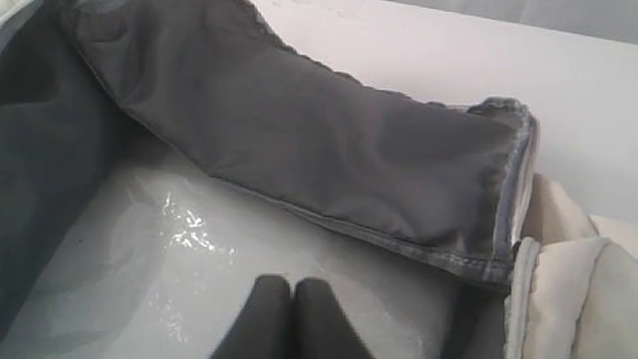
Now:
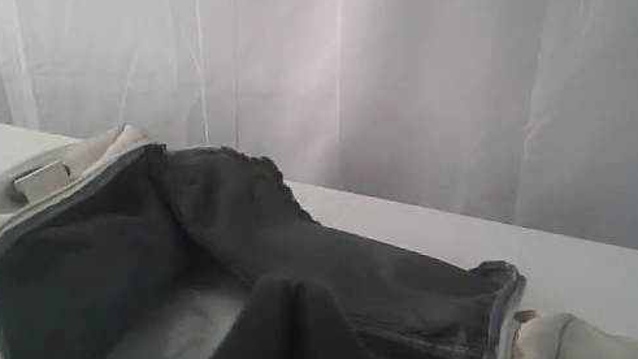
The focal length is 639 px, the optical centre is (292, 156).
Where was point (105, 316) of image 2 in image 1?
[16, 252]
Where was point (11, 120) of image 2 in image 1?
out of view
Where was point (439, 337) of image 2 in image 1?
[432, 246]
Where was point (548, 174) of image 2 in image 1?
out of view
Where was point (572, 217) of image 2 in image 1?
[594, 4]
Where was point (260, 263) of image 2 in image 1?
[213, 142]
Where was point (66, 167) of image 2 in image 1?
out of view
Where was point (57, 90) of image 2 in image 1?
out of view
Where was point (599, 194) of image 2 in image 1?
out of view
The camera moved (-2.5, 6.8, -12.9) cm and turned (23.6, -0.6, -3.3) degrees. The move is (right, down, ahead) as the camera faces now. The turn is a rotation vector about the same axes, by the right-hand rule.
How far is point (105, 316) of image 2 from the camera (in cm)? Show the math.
Match in image 1: (16, 252)
Lens distortion: small
Corrected for the turn = (16, 252) rotated by (-23.6, 0.6, 3.3) degrees = (-34, 536)
Disparity in y = 536 − 316 = 220 px
Pixels from centre = 536 − 156 = 380 px
Depth = (focal length × move down − pixels from centre × move ahead) / disparity = (639 × 6.8 − 380 × (-12.9)) / 220 = (4345.2 − (-4902)) / 220 = 9247.2 / 220 = 42.0 cm
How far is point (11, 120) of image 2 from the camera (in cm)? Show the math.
Match in image 1: out of view, so can't triangulate
Estimated depth ≈ 113.9 cm
